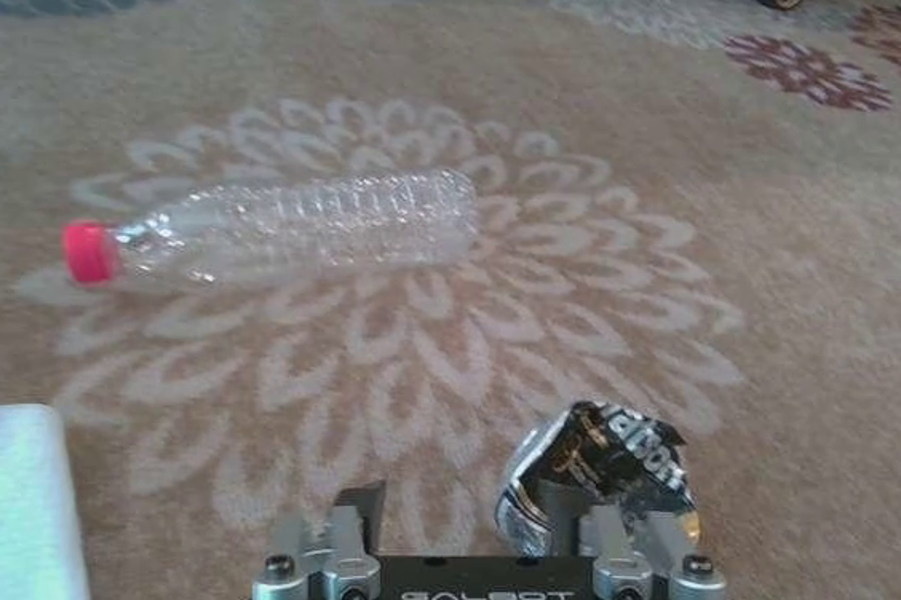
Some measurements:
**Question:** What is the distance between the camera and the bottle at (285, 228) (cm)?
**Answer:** 36.2 centimeters.

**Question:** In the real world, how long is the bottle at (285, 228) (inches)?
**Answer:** 9.3 inches.

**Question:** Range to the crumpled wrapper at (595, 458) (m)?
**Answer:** 0.259 meters.

